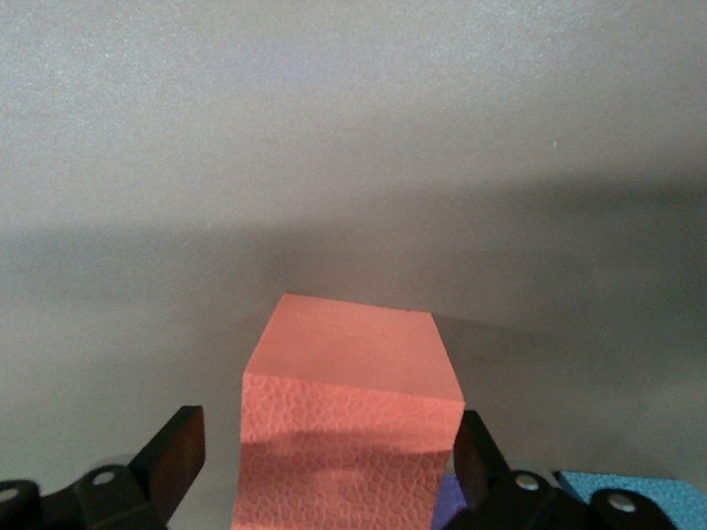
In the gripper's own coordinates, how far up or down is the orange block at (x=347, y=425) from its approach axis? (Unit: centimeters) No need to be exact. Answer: Move 2 cm up.
